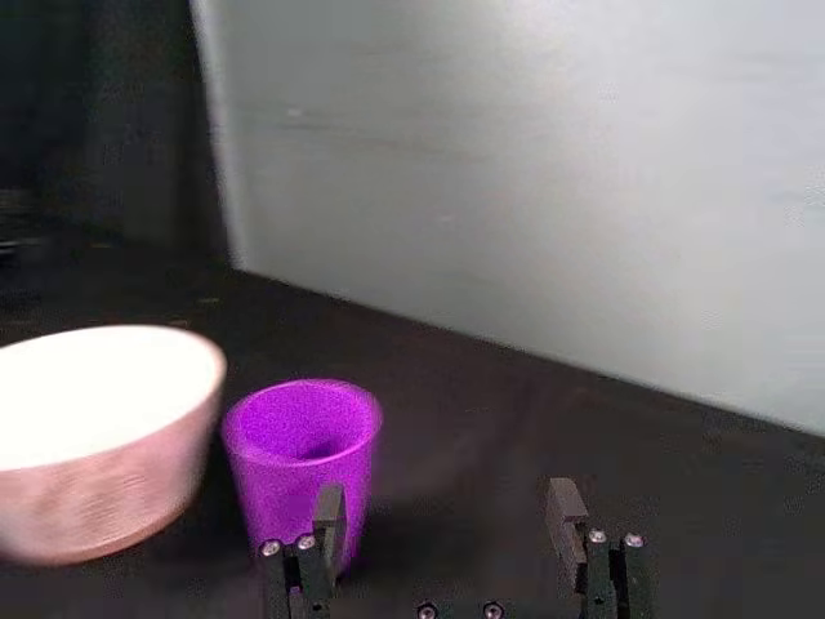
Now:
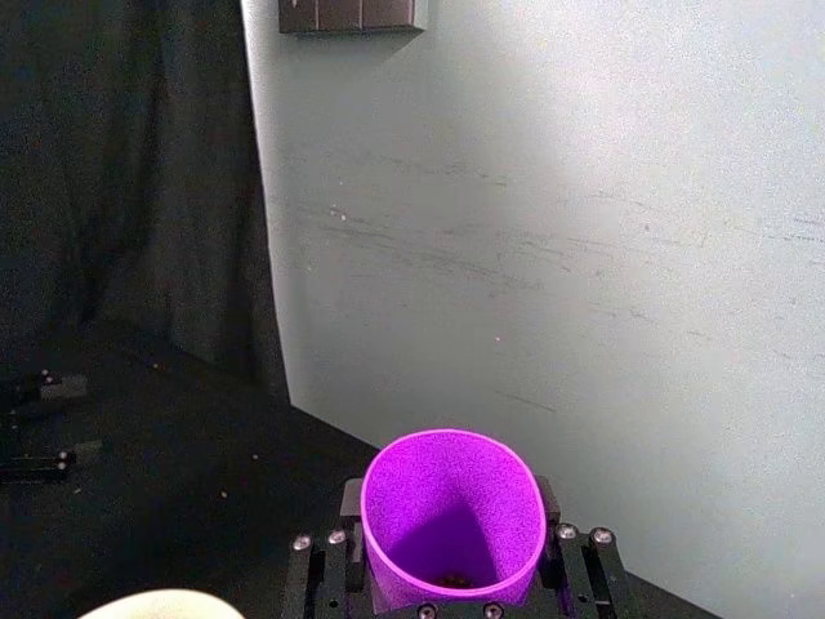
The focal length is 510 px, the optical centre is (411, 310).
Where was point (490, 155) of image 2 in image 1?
[435, 29]
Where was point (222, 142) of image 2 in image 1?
[165, 31]
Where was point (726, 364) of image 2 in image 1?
[657, 213]
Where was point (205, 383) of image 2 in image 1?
[157, 253]
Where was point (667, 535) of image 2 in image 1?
hidden
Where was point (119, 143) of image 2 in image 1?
[52, 23]
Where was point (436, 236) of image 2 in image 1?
[386, 120]
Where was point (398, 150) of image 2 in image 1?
[346, 33]
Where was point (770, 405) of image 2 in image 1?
[696, 248]
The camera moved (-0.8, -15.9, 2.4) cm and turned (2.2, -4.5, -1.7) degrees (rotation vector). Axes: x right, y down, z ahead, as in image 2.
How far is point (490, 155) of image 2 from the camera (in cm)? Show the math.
In image 1: (435, 29)
Lens distortion: small
Corrected for the turn = (435, 29) rotated by (-2.2, 4.5, 1.7) degrees = (482, 53)
Parallax in y = 53 - 155 = -102 px
Pixels from centre = 53 - 310 = -257 px
Depth = (focal length × move down - pixels from centre × move ahead) / parallax = (510 × (-15.9) - (-257) × 2.4) / (-102) = (-8109 - (-616.8)) / (-102) = -7492.2 / (-102) = 73.5 cm
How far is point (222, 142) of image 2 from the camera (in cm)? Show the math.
In image 1: (165, 31)
Lens distortion: small
Corrected for the turn = (165, 31) rotated by (-2.2, 4.5, 1.7) degrees = (224, 58)
Parallax in y = 58 - 142 = -84 px
Pixels from centre = 58 - 310 = -252 px
Depth = (focal length × move down - pixels from centre × move ahead) / parallax = (510 × (-15.9) - (-252) × 2.4) / (-84) = (-8109 - (-604.8)) / (-84) = -7504.2 / (-84) = 89.3 cm
